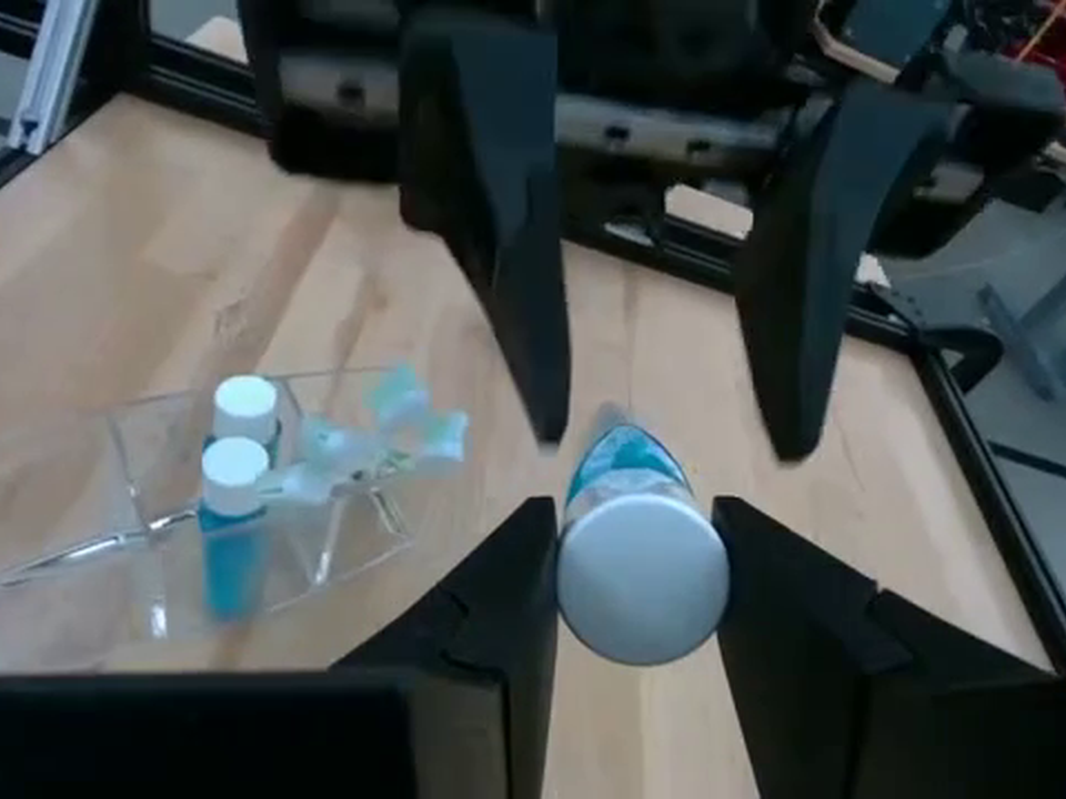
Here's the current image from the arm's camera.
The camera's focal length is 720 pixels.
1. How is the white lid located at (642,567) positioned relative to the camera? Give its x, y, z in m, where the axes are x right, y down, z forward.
(0.010, 0.019, 0.084)
